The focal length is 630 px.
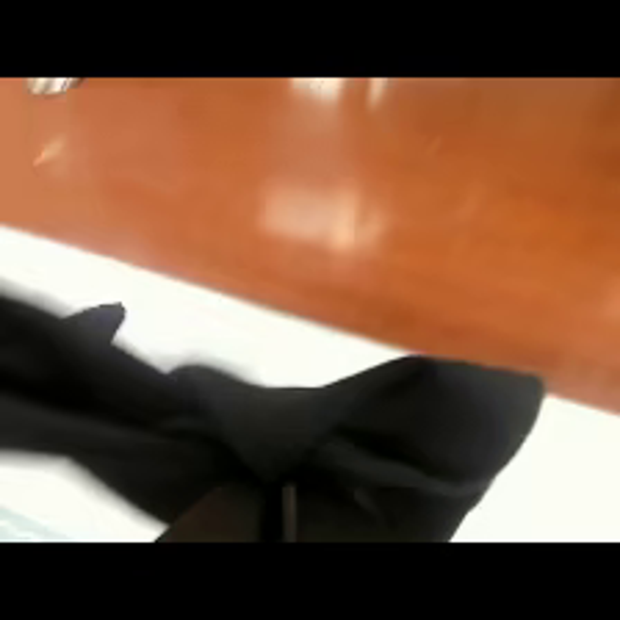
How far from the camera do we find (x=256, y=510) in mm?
153

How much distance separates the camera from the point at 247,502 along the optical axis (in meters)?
0.153

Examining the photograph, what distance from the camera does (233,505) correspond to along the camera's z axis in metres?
0.150
